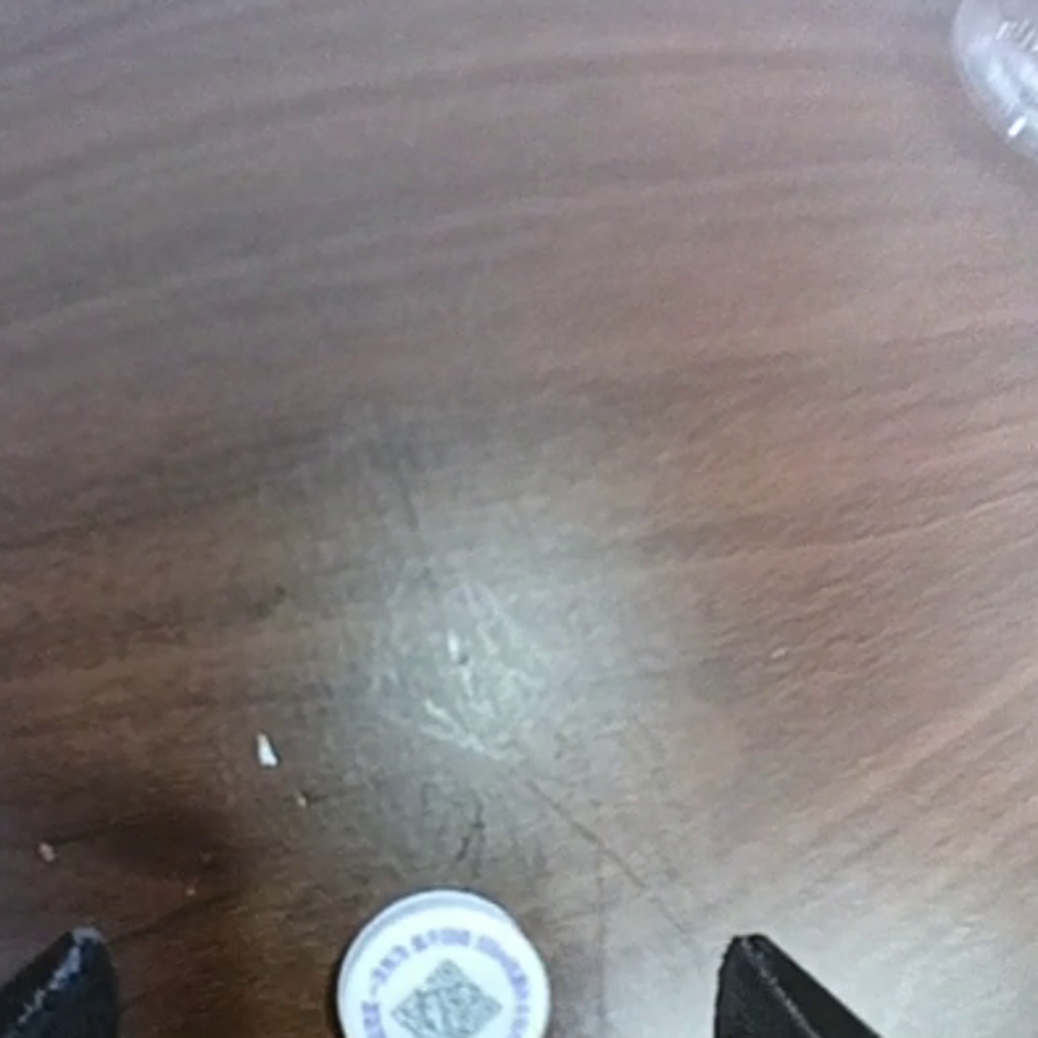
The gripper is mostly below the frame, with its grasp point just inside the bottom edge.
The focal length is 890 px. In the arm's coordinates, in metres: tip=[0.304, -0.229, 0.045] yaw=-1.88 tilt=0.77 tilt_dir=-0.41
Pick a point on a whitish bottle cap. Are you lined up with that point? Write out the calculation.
Whitish bottle cap: at (441, 978)
Where the gripper would land, going straight down: (399, 956)
Gap right in the picture: about 0.005 m
Gap up in the picture: about -0.004 m
Picture right, in the arm's axes = (cos(yaw), sin(yaw)) = (cos(-1.88), sin(-1.88)) = (-0.304, -0.953)
Picture up, in the arm's axes = (-sin(yaw), cos(yaw)) = (0.953, -0.304)
Move = gap right * picture right + gap up * picture up = 0.005 * (-0.304, -0.953) + (-0.004) * (0.953, -0.304) = (-0.005, -0.004) m
New position = tip + move = (0.304, -0.229) + (-0.005, -0.004) = (0.299, -0.233) m
Distance to move = sqrt((-0.005)^2 + (-0.004)^2) = 0.006 m
Lined up (within 0.02 m)? 0.006 < 0.02, so yes
